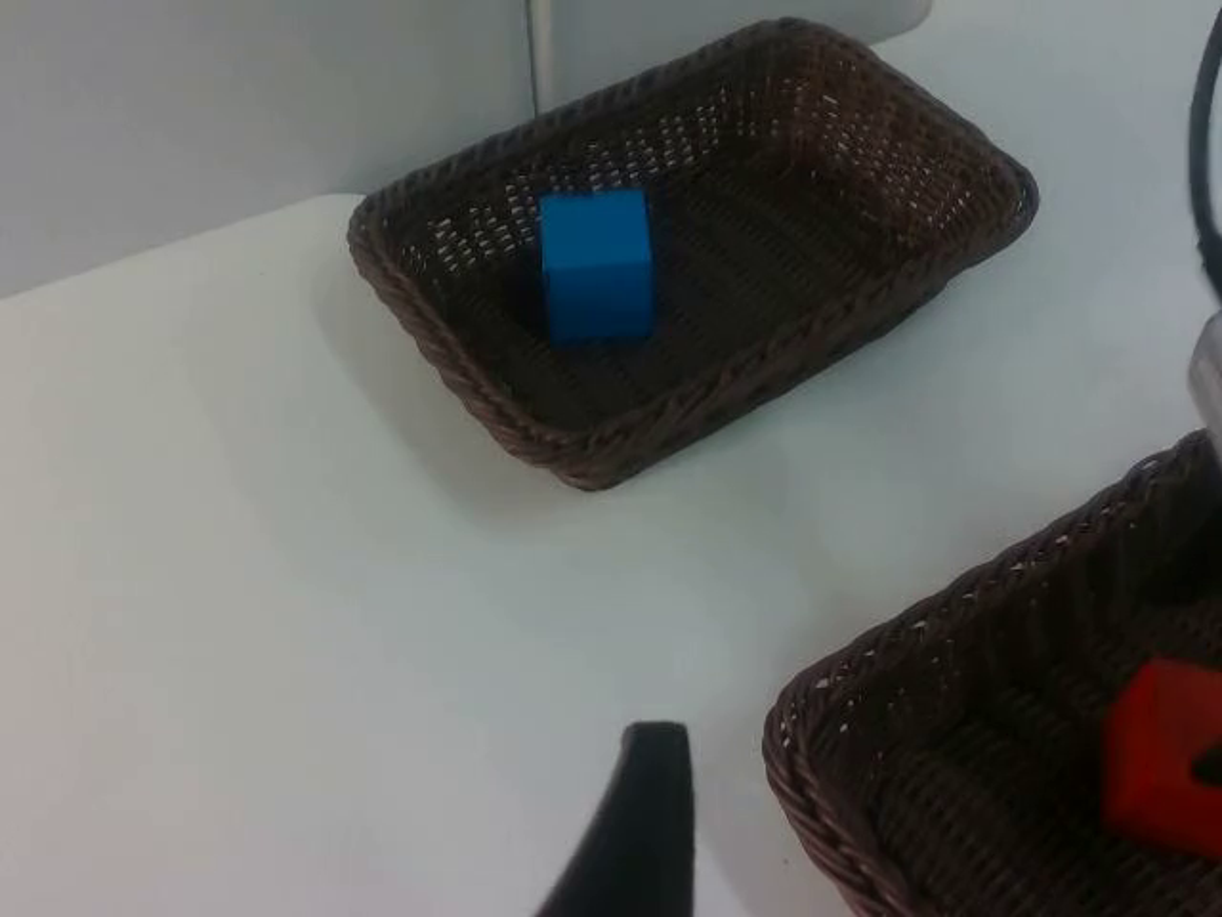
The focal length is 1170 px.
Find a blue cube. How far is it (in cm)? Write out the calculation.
Location: (596, 237)
Endpoints: (591, 194), (603, 337)
Apparent size = sqrt((603 - 591)^2 + (337 - 194)^2) = 144 px
Physical size ≈ 6.7 cm
Distance from the camera = focal length * physical size / apparent size = 1170 * 6.7 / 144 = 54.4 cm
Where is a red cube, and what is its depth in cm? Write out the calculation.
Location: (1165, 725)
Endpoints: (1162, 660), (1162, 845)
Apparent size = 845 - 660 = 185 px
Physical size ≈ 6.7 cm
Distance from the camera = focal length * physical size / apparent size = 1170 * 6.7 / 185 = 42.4 cm
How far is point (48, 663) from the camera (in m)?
0.49
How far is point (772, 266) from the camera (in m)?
0.60
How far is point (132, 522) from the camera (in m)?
0.54
